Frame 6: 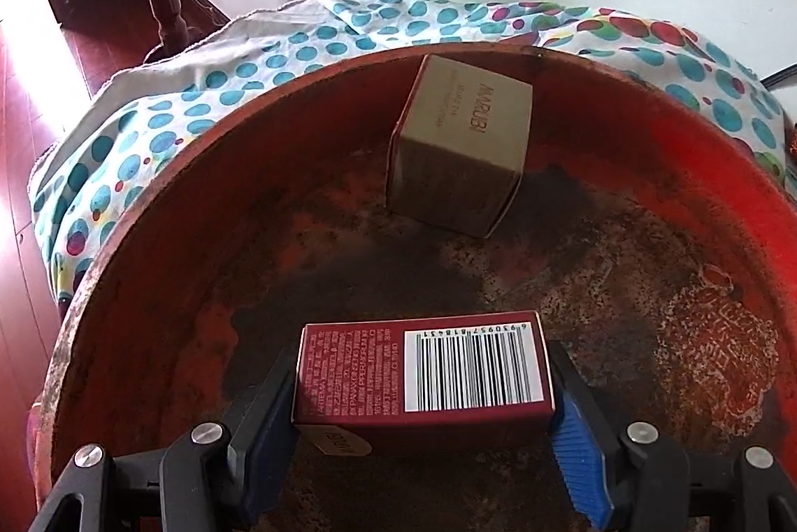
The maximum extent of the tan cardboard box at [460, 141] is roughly 6 cm.
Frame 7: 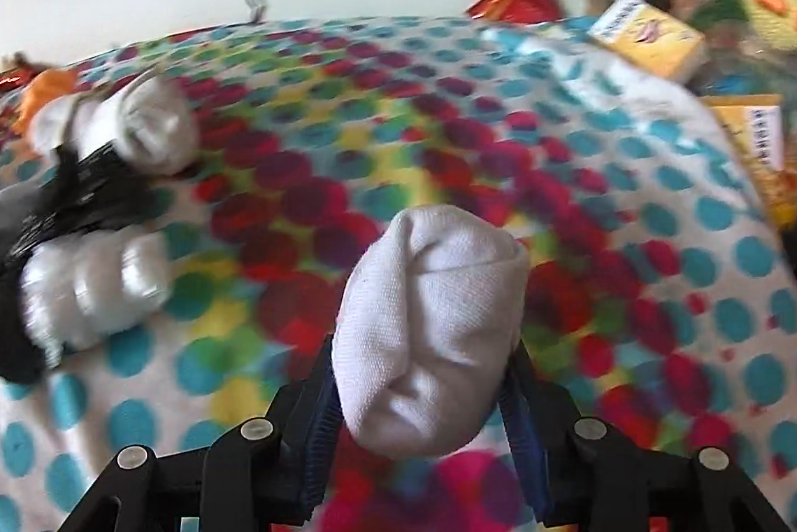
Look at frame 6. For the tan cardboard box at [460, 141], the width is 4 cm.
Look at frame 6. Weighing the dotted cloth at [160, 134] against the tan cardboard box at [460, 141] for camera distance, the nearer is the tan cardboard box.
